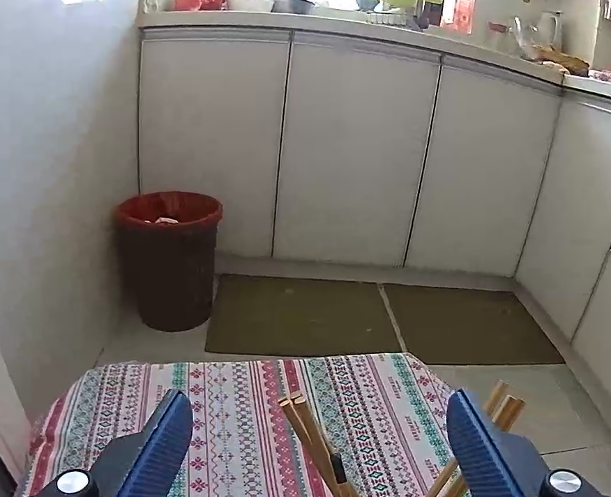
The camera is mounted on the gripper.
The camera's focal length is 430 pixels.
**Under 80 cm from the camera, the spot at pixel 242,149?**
nope

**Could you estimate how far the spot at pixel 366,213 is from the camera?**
124.2 cm

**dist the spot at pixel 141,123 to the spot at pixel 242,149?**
29.5 cm

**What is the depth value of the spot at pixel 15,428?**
37.9 cm

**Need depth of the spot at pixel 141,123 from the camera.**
109.4 cm

